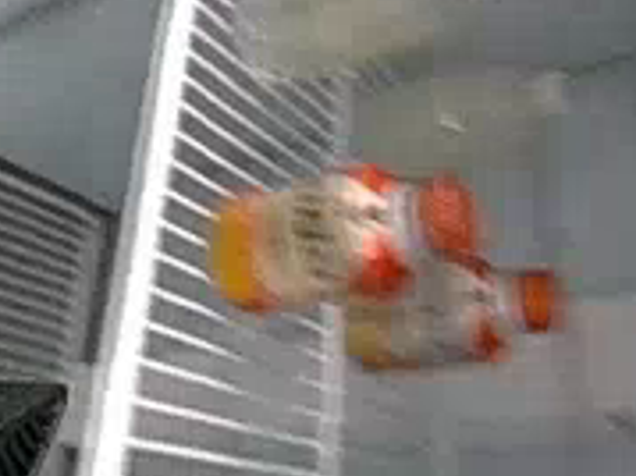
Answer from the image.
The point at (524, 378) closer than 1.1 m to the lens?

yes

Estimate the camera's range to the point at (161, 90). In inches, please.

about 15.8 in

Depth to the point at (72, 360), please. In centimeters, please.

about 90.9 cm

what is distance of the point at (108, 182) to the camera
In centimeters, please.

about 89.8 cm

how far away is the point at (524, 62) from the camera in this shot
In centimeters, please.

about 63.0 cm

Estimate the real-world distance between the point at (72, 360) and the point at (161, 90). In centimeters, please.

about 58.5 cm

